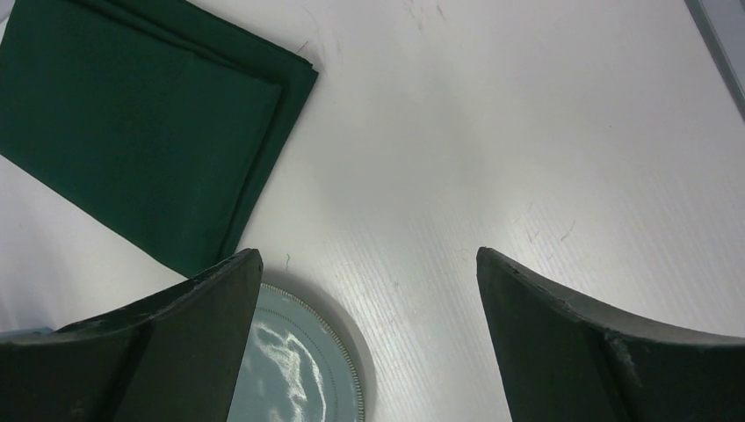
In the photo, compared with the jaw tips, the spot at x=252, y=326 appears lower.
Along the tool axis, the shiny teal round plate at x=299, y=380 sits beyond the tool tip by 0.021 m.
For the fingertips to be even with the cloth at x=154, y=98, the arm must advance 0.240 m.
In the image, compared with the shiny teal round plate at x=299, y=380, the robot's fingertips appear higher.
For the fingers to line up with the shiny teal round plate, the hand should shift 0.065 m to the left.
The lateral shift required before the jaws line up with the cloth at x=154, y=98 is 0.212 m to the left.
